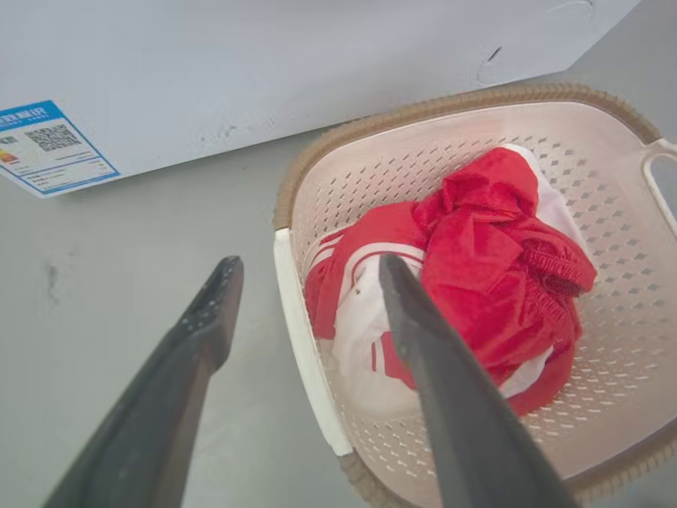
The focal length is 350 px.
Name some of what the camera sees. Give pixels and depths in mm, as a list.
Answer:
- basket (469,98): 245 mm
- floor (12,317): 320 mm

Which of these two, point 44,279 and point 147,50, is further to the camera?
point 44,279

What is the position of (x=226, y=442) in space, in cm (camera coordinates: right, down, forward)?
(-10.4, 17.5, 31.9)

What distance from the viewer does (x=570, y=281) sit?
320 mm

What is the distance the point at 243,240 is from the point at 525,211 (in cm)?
27.7

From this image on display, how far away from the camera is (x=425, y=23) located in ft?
0.910

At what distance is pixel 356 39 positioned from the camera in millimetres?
272

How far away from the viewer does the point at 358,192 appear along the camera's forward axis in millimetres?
302

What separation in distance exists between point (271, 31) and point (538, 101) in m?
0.207

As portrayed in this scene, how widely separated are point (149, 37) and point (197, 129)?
0.351 ft

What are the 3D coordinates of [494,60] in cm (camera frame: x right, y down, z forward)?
(16.3, -20.2, 35.7)

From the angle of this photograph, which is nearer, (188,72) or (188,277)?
(188,72)

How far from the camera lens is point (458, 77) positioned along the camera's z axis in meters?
0.366

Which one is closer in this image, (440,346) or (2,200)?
(440,346)

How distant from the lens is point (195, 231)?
362 millimetres

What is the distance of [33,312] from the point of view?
1.060 ft

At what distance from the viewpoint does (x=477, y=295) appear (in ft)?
0.973

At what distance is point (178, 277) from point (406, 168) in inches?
9.77
